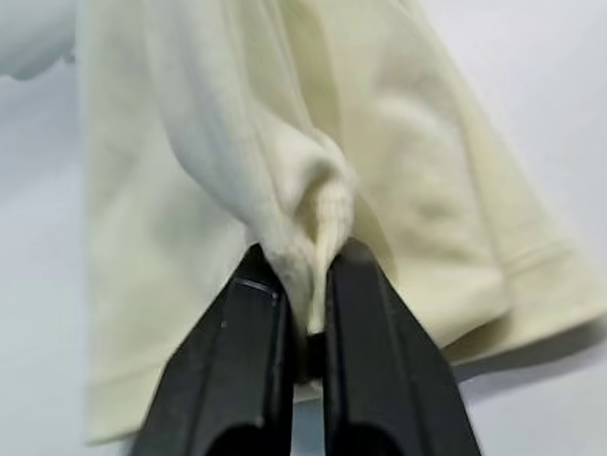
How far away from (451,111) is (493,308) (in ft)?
0.189

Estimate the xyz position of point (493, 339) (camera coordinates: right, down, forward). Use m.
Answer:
(0.048, 0.028, 0.105)

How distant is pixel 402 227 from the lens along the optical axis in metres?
0.111

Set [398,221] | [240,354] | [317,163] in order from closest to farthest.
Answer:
[240,354]
[317,163]
[398,221]

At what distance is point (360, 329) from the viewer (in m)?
0.064

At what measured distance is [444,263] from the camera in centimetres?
10.7

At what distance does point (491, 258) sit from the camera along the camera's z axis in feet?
0.346

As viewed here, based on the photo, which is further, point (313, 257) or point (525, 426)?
point (525, 426)

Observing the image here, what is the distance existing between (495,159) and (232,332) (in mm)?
91

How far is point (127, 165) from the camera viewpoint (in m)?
0.171

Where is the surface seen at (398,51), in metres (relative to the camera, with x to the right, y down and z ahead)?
(0.030, -0.056, 0.127)

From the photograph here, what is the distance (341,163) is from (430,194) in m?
0.030

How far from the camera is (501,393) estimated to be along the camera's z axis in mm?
102

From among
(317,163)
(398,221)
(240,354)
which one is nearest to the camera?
(240,354)

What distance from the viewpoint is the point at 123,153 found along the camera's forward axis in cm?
17.4

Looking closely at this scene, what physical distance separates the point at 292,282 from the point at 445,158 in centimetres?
6.7

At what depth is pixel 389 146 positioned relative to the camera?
0.118 m

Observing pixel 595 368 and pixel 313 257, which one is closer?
pixel 313 257

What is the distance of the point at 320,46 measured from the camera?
0.136m

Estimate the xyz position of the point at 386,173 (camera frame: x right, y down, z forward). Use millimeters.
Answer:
(24, -16, 116)

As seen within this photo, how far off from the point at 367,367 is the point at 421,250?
55mm

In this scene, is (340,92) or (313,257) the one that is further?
(340,92)
